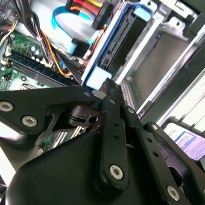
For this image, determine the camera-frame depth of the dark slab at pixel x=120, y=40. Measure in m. It's about 0.183 m away.
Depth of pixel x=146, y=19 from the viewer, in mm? Close to 164 mm.
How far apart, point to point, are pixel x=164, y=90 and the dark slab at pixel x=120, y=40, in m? Just about 0.073 m.
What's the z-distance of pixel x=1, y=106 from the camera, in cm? 6.9 cm from the camera.
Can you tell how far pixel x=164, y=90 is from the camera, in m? The depth is 0.189 m.
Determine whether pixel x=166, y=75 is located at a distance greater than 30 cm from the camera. no
